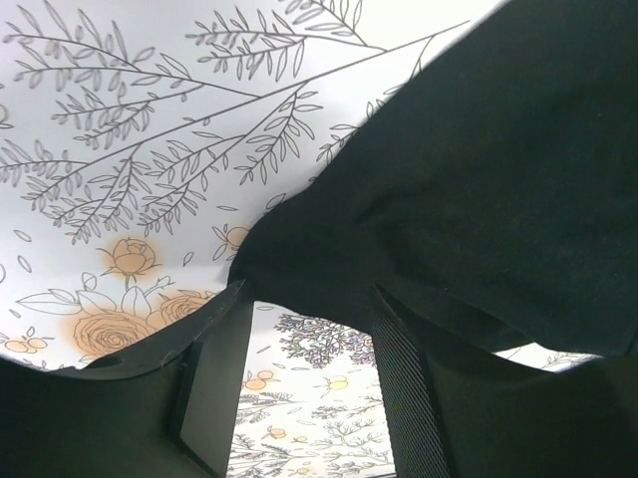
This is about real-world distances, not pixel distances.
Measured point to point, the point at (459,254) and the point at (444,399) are 0.11 metres apart.
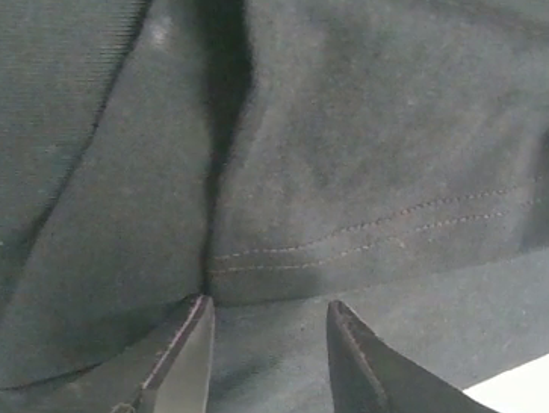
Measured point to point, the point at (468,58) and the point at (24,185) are 0.10 metres apart.
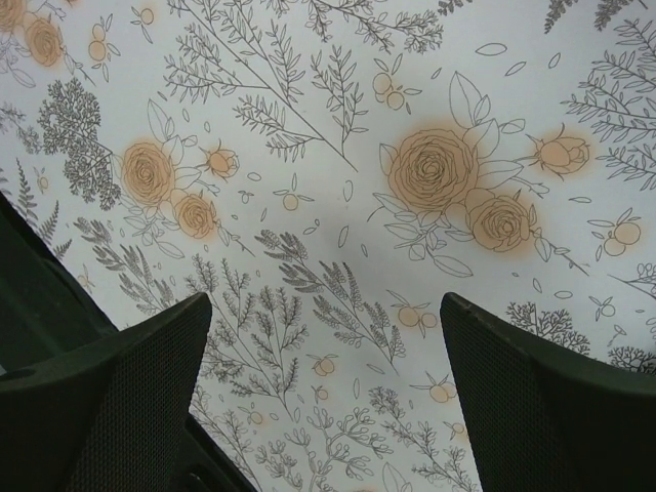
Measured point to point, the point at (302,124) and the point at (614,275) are 0.17 metres apart.
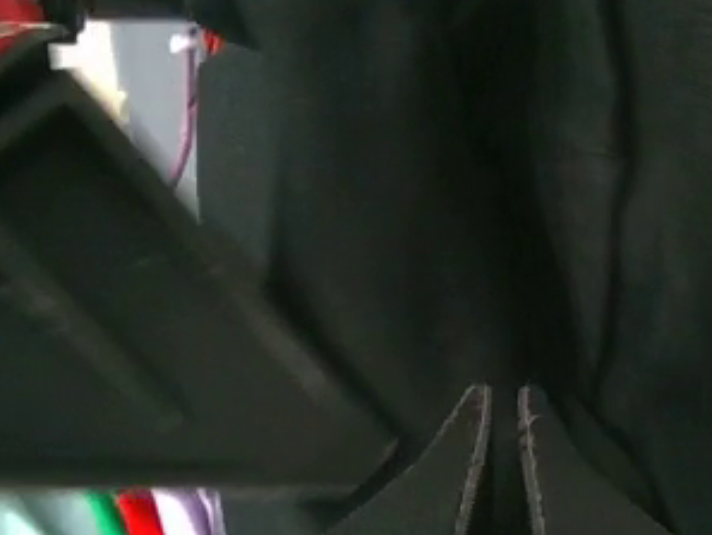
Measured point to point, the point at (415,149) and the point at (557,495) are 0.08 metres apart.
